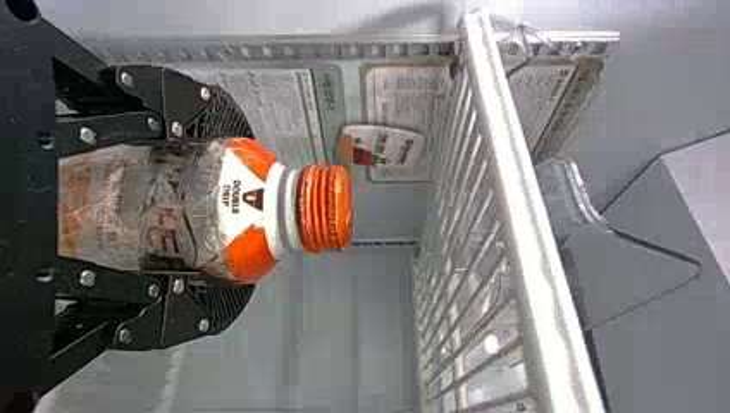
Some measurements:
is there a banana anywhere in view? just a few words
no, no banana here
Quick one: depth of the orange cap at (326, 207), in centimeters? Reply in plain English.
I'd estimate 15.2 cm.
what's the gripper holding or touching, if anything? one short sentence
it's holding a clear plastic bottle with an orange cap.
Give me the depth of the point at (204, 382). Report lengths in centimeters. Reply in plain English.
It's 42.2 cm away.
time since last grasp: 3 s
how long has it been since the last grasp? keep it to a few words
3 seconds
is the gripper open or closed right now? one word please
closed
